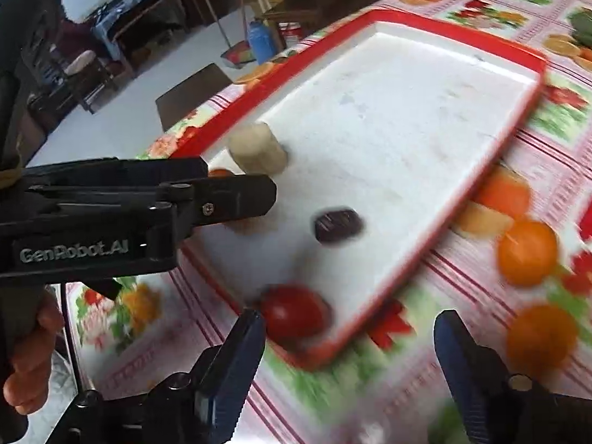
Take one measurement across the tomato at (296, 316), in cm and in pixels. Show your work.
Real size ≈ 2.7 cm
Edges: (286, 285), (304, 338)
Size in pixels = sqrt((304 - 286)^2 + (338 - 285)^2) = 56 px
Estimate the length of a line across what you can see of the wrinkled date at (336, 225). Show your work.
Real size ≈ 2.7 cm
Edges: (314, 233), (360, 218)
Size in pixels = sqrt((360 - 314)^2 + (233 - 218)^2) = 48 px
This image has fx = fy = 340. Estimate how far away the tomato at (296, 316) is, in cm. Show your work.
Distance = focal length * real size / size in pixels = 340 * 2.7 / 56 = 16.4 cm
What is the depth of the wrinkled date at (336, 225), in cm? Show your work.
Distance = focal length * real size / size in pixels = 340 * 2.7 / 48 = 19.1 cm
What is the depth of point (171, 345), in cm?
18.4
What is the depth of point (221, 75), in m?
0.976
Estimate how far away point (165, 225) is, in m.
0.081
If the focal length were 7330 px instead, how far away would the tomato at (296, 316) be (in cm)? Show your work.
Distance = focal length * real size / size in pixels = 7330 * 2.7 / 56 = 353.4 cm
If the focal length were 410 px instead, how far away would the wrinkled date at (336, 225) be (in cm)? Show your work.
Distance = focal length * real size / size in pixels = 410 * 2.7 / 48 = 23.1 cm
